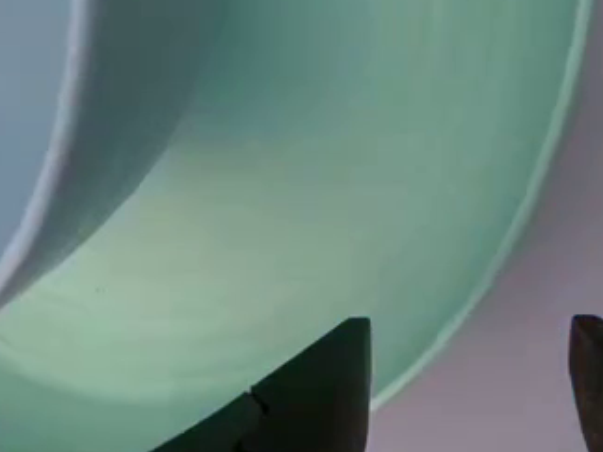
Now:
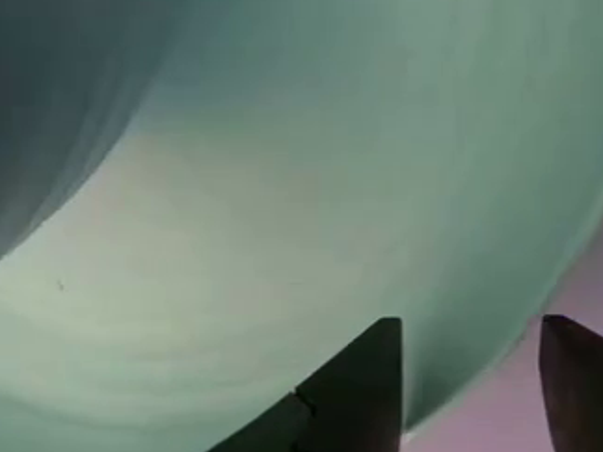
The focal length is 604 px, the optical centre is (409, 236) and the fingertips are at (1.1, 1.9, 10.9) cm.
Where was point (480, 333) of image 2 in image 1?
[440, 306]
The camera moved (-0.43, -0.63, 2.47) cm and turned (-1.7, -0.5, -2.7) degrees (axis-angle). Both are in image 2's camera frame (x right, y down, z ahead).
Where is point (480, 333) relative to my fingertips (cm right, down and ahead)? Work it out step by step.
Same point in image 1: (440, 306)
Lens distortion: small
Corrected for the turn = (440, 306) rotated by (1.7, 0.5, 2.7) degrees = (442, 289)
Disparity in y = 289 - 333 = -44 px
Pixels from centre = 289 - 236 = 53 px
Depth = (focal length * move down - pixels from centre * move ahead) / disparity = (604 * (-0.63) - 53 * 2.47) / (-44) = (-380.52 - 130.91) / (-44) = -511.43 / (-44) = 11.6 cm
Right of the camera = (x - centre x) * depth / focal length = (480 - 409) * 11.6 / 604 = 1.4 cm
Down from the camera = (y - centre y) * depth / focal length = (333 - 236) * 11.6 / 604 = 1.9 cm
Offset = (right, down, depth) - fingertips = (1.4, 1.9, 11.6) - (1.1, 1.9, 10.9) = (0.3, 0.0, 0.7) cm
Would closing now pinch that exact spot? maybe
